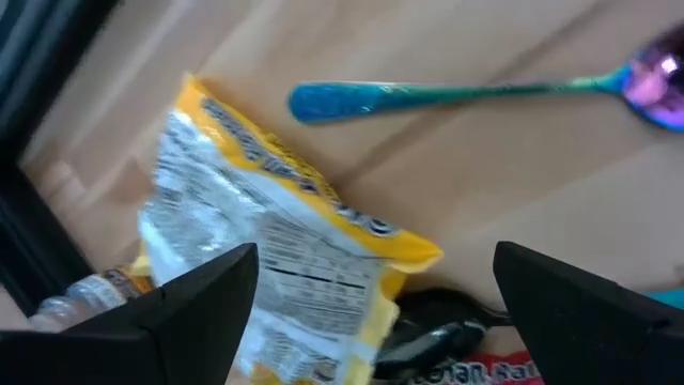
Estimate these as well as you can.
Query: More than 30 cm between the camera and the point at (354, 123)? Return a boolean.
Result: false
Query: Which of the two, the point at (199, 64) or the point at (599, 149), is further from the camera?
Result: the point at (199, 64)
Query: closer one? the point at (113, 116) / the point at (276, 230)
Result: the point at (276, 230)
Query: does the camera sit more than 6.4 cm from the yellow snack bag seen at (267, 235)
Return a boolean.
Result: true
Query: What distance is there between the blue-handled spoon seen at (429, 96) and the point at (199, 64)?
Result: 11.1 cm
